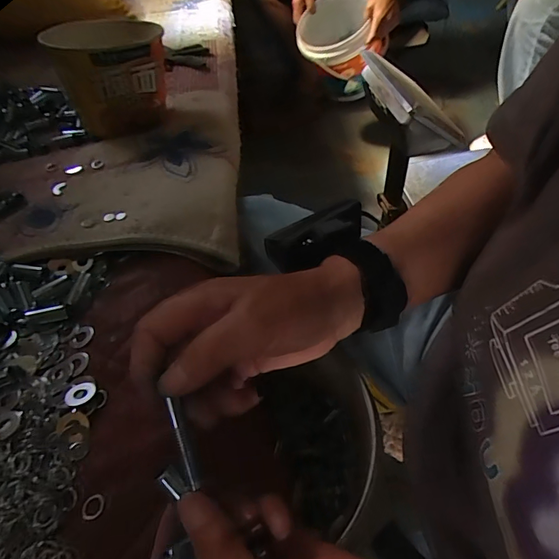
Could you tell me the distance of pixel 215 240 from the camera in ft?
1.316

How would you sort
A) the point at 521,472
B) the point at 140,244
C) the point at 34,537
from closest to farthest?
the point at 521,472 < the point at 34,537 < the point at 140,244

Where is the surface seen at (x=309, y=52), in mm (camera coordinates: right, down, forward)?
(73, -564, 1010)

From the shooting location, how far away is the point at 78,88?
18.57 inches

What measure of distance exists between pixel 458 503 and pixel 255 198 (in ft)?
1.138

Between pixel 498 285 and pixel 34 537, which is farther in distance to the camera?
pixel 34 537

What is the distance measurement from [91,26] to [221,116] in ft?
0.647

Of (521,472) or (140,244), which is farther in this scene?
(140,244)

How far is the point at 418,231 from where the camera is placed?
0.268 metres

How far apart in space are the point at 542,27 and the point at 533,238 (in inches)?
36.93

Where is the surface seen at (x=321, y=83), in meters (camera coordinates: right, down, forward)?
(0.138, -0.644, 1.339)

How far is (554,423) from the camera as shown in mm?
177

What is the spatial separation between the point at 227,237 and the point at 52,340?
18.1 cm

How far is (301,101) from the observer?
1357mm

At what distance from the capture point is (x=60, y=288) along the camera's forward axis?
1.204 feet

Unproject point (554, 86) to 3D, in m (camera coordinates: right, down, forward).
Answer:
(0.141, -0.099, 0.209)

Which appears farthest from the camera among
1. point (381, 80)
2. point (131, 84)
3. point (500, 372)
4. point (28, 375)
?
point (381, 80)

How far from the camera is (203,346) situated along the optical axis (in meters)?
0.212

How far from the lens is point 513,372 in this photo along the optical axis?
20.0 centimetres

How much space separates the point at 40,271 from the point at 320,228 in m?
0.268

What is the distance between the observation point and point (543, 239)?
0.657 feet

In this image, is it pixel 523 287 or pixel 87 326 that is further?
pixel 87 326

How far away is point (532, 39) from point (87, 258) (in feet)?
3.353
